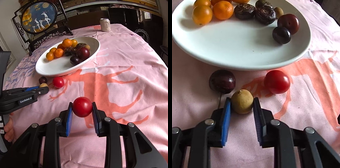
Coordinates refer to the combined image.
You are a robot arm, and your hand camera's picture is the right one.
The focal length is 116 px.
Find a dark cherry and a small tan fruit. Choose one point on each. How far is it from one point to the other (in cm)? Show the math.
Dark cherry: at (222, 81), depth ≈ 12.0 cm
Small tan fruit: at (242, 104), depth ≈ 11.1 cm
Offset in the image plane ≈ 3.0 cm
Depth offset = 12.0 − 11.1 = 0.9 cm
Total distance = √(offset in the image plane² + depth offset²) = √(3.0² + 0.9²) = 3.1 cm
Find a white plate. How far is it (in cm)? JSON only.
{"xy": [234, 51], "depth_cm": 16.2}
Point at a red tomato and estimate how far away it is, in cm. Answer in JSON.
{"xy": [277, 82], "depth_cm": 12.6}
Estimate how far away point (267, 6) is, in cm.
20.8
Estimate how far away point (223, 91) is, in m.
0.123
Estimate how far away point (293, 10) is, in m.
0.213
